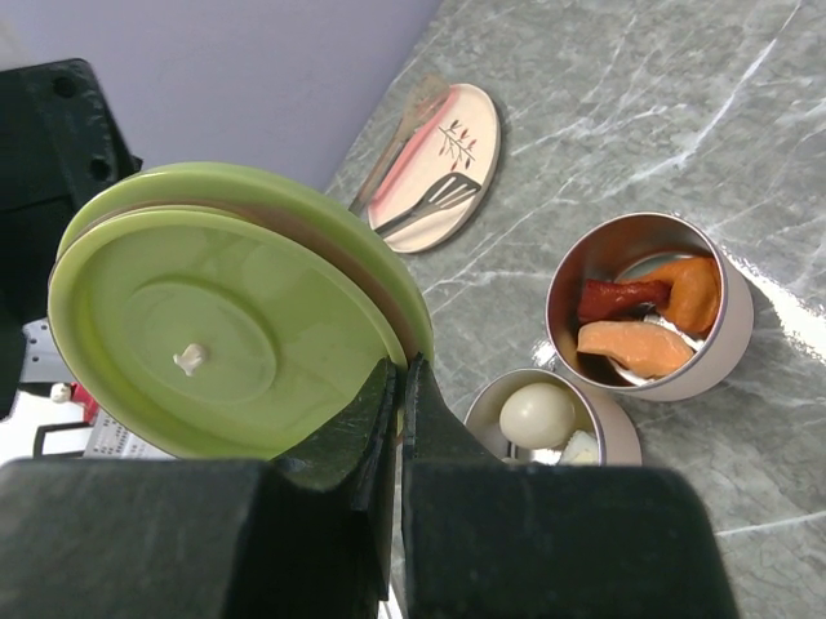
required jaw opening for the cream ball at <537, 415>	0.05 meters
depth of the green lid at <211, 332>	0.15 meters
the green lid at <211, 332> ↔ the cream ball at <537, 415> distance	0.27 meters
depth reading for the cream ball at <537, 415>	0.36 meters
